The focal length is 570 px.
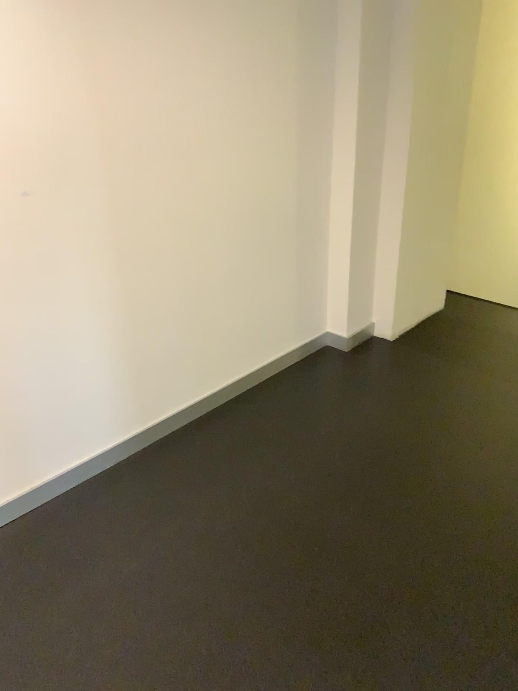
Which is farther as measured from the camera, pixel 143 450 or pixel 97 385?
pixel 143 450

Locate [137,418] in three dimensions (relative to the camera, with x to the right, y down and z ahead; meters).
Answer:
(-0.49, 0.30, 2.30)

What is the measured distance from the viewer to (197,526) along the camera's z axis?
195 centimetres

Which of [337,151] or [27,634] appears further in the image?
[337,151]

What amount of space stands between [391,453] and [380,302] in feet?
3.31

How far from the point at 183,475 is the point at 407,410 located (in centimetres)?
103

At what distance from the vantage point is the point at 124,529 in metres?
1.95

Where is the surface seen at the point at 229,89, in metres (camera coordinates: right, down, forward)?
(-0.11, -0.95, 2.14)

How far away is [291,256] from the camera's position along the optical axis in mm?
2717

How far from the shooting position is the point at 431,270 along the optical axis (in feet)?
10.8

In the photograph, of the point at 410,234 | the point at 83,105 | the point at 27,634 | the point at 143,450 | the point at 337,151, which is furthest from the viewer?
the point at 410,234

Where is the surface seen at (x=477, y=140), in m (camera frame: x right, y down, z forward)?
(1.41, -1.32, 3.73)

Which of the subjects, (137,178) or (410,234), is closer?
(137,178)

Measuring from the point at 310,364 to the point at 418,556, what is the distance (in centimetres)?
129

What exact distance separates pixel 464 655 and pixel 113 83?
1945mm

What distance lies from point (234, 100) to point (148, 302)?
0.83m

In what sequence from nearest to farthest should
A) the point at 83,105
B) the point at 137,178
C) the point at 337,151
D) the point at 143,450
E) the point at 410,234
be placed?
the point at 83,105 < the point at 137,178 < the point at 143,450 < the point at 337,151 < the point at 410,234

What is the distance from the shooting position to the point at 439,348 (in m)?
3.07

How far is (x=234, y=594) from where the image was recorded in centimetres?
170

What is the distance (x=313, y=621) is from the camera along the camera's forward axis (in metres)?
1.62

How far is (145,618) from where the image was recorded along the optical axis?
1635 millimetres

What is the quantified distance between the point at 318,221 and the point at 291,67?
69 cm

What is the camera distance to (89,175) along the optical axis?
1.84 metres
